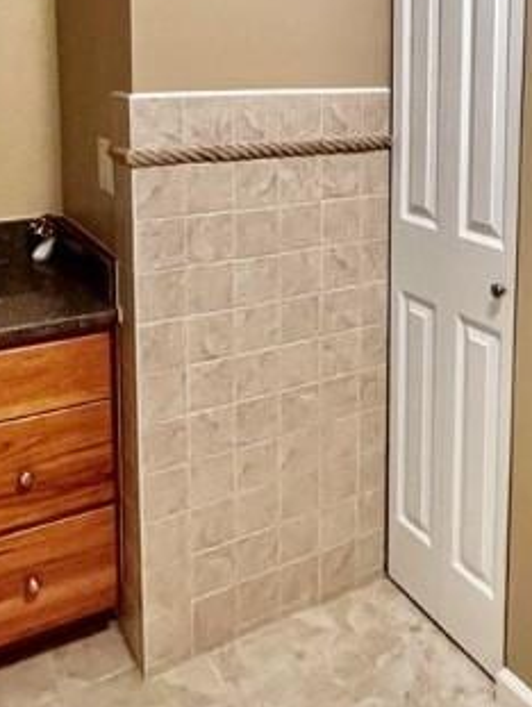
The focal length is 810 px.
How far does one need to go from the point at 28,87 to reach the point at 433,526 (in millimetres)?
1599

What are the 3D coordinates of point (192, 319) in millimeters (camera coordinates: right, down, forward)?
(-161, -90, 1890)

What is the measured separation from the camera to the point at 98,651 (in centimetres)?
224

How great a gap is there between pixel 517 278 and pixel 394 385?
581 millimetres

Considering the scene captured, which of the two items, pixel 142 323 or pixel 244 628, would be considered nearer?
pixel 142 323

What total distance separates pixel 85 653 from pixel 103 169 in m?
1.16

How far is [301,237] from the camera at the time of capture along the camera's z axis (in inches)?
76.5

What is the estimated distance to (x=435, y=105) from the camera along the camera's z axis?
1.77m

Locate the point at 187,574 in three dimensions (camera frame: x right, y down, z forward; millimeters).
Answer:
(-167, 480, 2106)

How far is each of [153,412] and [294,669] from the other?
2.32 ft

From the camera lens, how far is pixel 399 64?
1864 mm

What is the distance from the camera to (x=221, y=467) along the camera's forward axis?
2.05m

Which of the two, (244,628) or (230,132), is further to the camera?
(244,628)

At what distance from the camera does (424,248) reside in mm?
1930

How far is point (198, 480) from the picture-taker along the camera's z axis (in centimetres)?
204

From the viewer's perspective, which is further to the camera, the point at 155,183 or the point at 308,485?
the point at 308,485

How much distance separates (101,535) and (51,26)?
134 cm

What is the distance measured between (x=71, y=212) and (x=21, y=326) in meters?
0.54

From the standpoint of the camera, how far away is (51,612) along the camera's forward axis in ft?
7.17

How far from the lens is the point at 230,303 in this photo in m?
1.92

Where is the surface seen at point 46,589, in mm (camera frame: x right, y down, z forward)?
(-492, 510, 2158)
